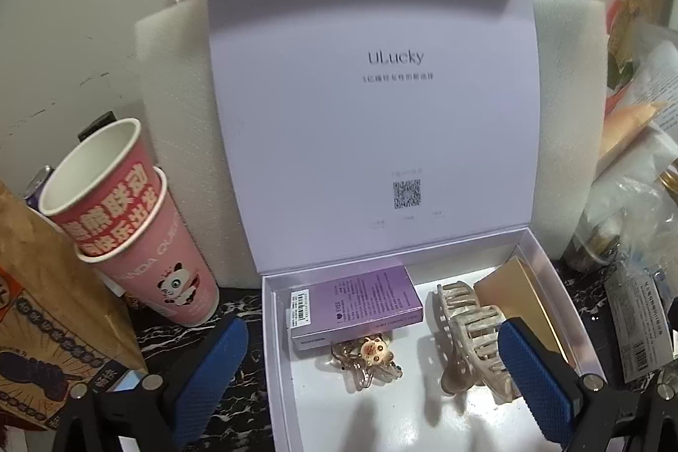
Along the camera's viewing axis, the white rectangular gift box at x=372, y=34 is 6.1 inches out.
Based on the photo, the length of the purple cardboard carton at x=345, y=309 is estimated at 3.6 inches.
